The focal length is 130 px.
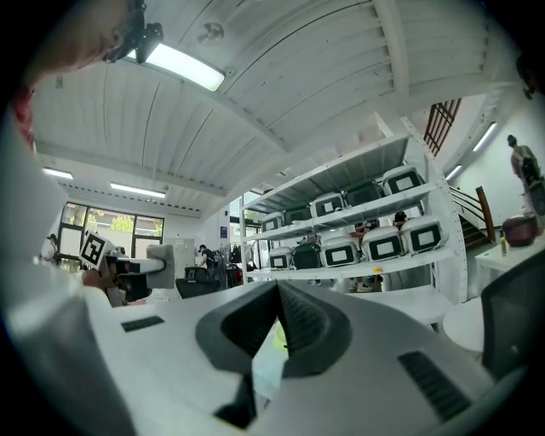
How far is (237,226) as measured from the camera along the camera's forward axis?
5.208 meters

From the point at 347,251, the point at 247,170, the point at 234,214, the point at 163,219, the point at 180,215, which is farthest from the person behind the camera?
the point at 234,214

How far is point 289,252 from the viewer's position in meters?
1.370

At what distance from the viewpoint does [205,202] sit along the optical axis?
3.798 m

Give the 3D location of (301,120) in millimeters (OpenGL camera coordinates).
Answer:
(370, 1400, -1626)

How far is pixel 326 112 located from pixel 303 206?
1.486 metres

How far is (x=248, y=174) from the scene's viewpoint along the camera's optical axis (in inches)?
107.26

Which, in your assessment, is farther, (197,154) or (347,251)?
(197,154)

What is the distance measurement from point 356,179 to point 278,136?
4.498 ft

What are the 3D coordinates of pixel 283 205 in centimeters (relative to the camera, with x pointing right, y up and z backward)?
(9.0, 13.6, -181.5)

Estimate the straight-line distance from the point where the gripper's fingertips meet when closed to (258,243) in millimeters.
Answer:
5534

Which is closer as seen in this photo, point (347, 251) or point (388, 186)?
point (388, 186)

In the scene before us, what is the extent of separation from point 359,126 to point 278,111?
1144 millimetres

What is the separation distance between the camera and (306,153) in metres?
1.950

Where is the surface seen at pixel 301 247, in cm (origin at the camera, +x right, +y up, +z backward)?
(26.0, -33.4, -129.2)

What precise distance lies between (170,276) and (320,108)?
2206mm

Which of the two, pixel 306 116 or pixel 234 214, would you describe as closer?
pixel 306 116

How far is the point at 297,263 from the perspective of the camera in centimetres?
126.6

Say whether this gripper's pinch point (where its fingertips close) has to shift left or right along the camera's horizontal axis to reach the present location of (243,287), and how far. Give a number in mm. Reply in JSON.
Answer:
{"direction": "left", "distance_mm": 20}

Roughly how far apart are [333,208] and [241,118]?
4.726ft

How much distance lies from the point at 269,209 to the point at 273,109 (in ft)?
4.607

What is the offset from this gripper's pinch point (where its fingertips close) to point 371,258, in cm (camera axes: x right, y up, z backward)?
(73.7, -28.1, -72.3)

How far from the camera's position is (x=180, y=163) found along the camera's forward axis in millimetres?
2031

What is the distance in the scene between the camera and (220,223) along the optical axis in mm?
4707

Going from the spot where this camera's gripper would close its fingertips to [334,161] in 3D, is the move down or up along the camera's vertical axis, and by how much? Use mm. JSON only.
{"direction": "up", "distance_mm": 508}

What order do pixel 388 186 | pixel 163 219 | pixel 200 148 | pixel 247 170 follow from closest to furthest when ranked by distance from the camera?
pixel 388 186, pixel 200 148, pixel 247 170, pixel 163 219

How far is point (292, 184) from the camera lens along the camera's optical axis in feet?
4.065
